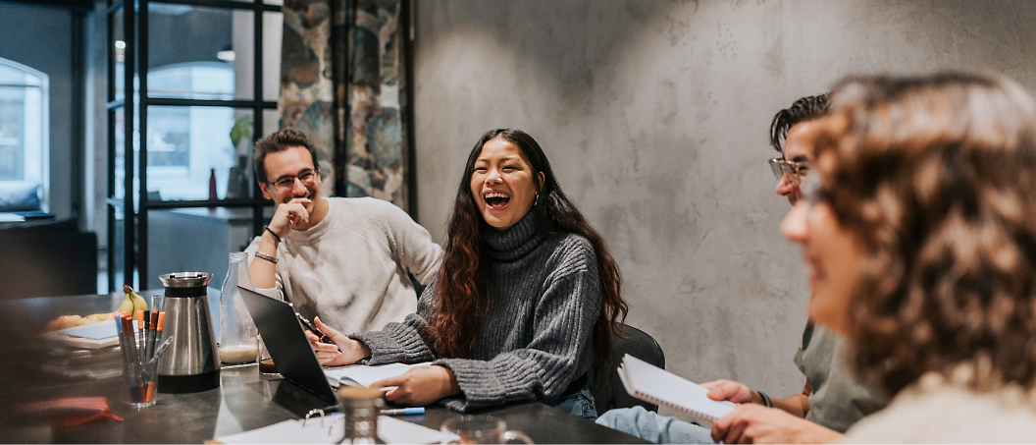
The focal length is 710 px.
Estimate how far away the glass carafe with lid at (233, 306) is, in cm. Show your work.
Edges: (239, 252), (238, 364)
Actual size ≈ 24.3 cm
Apparent size = √((239 - 238)² + (364 - 252)²) = 112 px
Depth = focal length · actual size / apparent size = 710 · 24.3 / 112 = 154.0 cm
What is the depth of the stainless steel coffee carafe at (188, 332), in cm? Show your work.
Edges: (189, 271), (188, 392)
Actual size ≈ 22.6 cm
Apparent size = √((189 - 188)² + (392 - 271)²) = 121 px
Depth = focal length · actual size / apparent size = 710 · 22.6 / 121 = 132.6 cm
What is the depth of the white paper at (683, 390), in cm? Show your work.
Edges: (617, 369), (724, 416)
Actual size ≈ 17.2 cm
Apparent size = √((724 - 617)² + (416 - 369)²) = 117 px
Depth = focal length · actual size / apparent size = 710 · 17.2 / 117 = 104.4 cm
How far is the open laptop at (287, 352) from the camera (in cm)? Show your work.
Edges: (239, 286), (335, 404)
Actual size ≈ 27.1 cm
Apparent size = √((335 - 239)² + (404 - 286)²) = 152 px
Depth = focal length · actual size / apparent size = 710 · 27.1 / 152 = 126.6 cm
